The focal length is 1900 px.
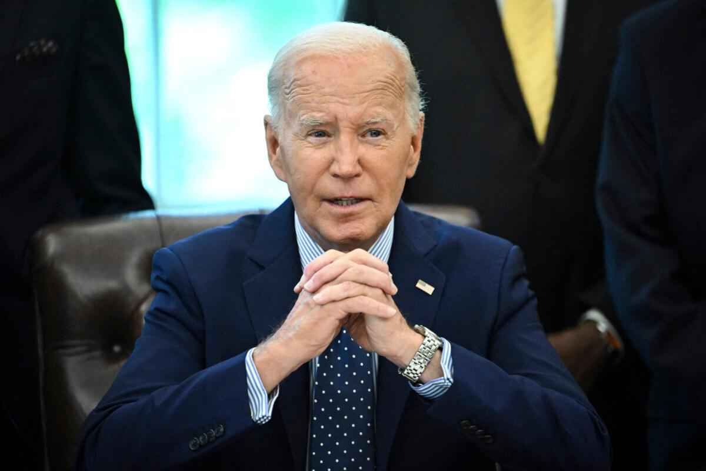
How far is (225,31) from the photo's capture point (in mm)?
7355

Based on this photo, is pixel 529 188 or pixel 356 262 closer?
pixel 356 262

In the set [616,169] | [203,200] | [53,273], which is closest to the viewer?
[53,273]

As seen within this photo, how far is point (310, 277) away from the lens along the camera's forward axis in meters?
3.71

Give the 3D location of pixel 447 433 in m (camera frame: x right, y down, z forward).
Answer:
(0.20, 0.42, 4.04)

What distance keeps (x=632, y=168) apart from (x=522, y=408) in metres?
1.91

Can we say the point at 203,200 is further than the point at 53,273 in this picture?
Yes

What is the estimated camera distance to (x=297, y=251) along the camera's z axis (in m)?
4.32

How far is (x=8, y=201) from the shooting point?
5062mm

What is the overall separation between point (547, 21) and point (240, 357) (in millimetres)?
2665

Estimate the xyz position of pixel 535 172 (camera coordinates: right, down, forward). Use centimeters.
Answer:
(57, -20, 597)

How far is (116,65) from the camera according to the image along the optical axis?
531cm

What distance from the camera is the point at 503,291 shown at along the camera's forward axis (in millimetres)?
4230

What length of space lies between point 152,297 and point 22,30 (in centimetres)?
97

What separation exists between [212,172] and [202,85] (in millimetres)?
356

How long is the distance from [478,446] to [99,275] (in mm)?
1191

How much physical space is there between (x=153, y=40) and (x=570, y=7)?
1.87 metres

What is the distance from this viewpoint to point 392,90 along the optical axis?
157 inches

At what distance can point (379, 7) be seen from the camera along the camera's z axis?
5.84 m

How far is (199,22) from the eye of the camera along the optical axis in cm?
732

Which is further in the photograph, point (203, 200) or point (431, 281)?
point (203, 200)

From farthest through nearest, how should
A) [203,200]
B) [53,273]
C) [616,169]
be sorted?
[203,200] > [616,169] > [53,273]

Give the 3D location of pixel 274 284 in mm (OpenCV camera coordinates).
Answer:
(-173, 107, 4184)
